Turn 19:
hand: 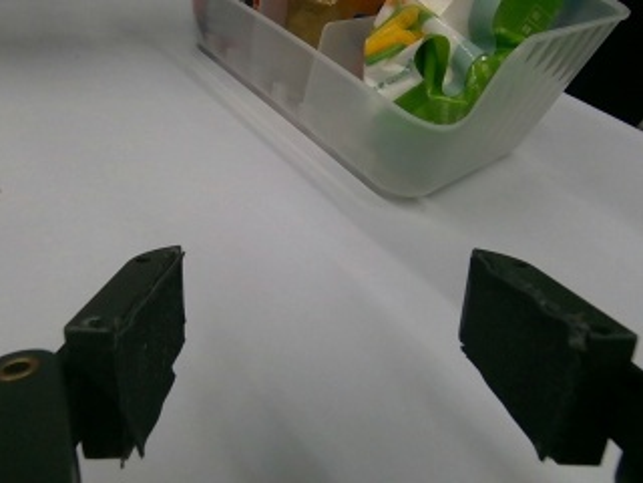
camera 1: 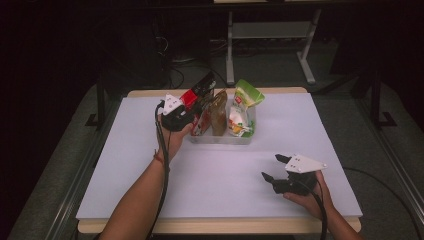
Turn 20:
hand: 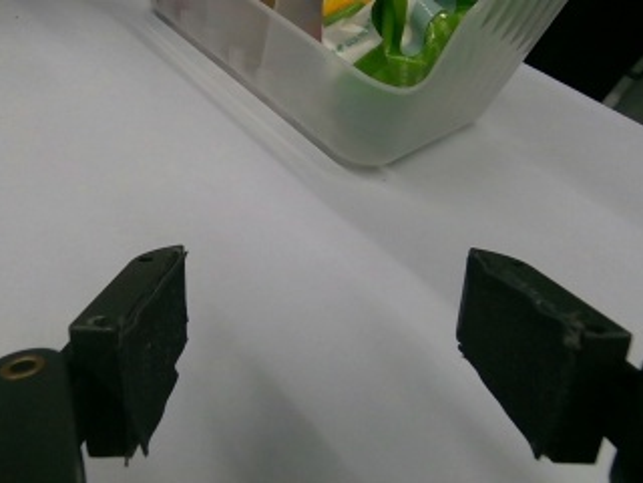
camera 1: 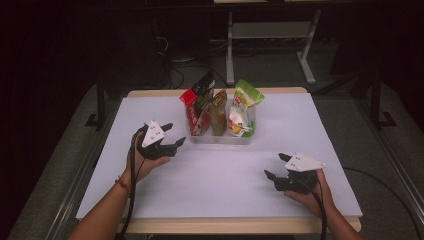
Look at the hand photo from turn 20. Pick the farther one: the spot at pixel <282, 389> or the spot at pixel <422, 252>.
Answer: The spot at pixel <422, 252>
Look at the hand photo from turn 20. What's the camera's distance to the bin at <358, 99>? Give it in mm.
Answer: ~198 mm
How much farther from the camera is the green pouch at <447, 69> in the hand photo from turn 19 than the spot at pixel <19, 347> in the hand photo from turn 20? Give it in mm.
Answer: 59 mm
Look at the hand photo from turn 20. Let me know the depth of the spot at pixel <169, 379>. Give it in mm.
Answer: ~83 mm
